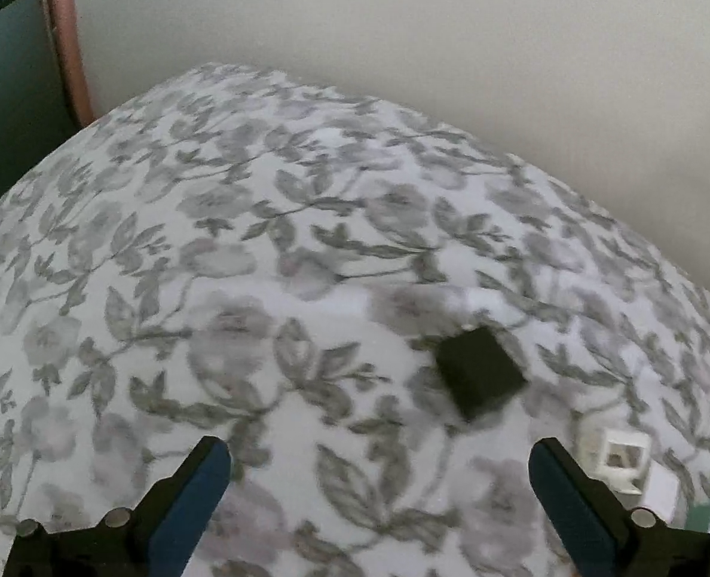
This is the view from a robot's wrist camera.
the surface at (403, 64) ↔ the surface at (436, 226) distance = 28.7 cm
camera depth of the surface at (385, 201) = 33.2 cm
farther one between the surface at (436, 226) and the surface at (119, 402) = the surface at (436, 226)
nearest pick (the surface at (238, 575), the surface at (403, 64)) = the surface at (238, 575)
range to the surface at (294, 110) = 43.3 cm
range to the surface at (93, 276) = 26.4 cm
Euclidean the surface at (238, 575)–the surface at (385, 201) = 31.4 cm
